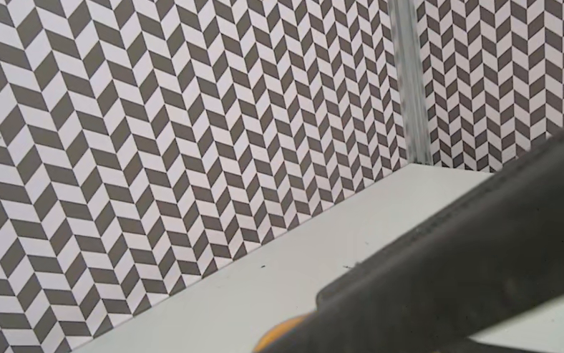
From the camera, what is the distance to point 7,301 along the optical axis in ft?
1.705

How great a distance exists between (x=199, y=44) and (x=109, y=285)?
29.6 cm

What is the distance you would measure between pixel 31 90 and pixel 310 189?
396mm

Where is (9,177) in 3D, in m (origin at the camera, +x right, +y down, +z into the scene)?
(-0.274, 0.005, 0.511)

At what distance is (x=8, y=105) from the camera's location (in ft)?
1.652

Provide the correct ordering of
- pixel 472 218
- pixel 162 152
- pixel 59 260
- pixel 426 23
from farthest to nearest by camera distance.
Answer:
1. pixel 426 23
2. pixel 162 152
3. pixel 59 260
4. pixel 472 218

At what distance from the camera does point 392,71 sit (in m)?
0.827

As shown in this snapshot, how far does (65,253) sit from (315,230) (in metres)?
0.315

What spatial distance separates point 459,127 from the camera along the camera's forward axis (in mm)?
774

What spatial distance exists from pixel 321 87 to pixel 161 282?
356 mm

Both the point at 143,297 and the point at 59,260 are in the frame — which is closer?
the point at 59,260

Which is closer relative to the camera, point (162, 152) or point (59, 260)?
point (59, 260)

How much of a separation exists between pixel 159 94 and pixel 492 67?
477mm

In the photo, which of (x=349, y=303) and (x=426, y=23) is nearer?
(x=349, y=303)

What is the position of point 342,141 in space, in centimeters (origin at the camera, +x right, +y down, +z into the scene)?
(10.4, -4.9, 77.9)

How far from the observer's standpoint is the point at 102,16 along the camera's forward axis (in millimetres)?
545

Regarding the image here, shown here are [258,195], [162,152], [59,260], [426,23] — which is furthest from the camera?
[426,23]

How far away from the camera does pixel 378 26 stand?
2.619 feet

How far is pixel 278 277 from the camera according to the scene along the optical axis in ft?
1.872

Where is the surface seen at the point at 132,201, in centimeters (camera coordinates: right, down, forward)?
(-17.6, 3.2, 58.8)

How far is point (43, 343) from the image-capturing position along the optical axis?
543 millimetres

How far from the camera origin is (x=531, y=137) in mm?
692
